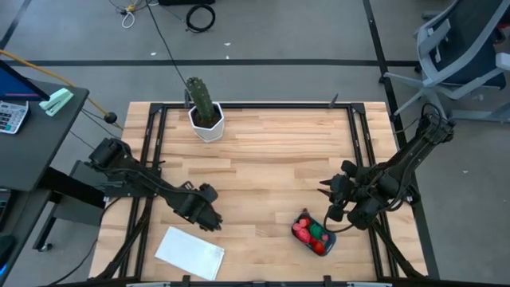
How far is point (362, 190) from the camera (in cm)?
72.1
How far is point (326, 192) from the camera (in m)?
0.81
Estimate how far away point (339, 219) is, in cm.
75.7
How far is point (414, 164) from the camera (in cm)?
65.5
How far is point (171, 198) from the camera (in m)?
0.69
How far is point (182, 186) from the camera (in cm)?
89.0
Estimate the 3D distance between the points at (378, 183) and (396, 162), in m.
0.25
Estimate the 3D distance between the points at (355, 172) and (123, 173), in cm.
67.1
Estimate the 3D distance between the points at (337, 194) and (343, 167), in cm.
11.1
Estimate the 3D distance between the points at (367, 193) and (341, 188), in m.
0.07
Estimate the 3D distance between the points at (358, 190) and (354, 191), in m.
0.01
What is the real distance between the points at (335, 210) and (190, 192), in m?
0.42
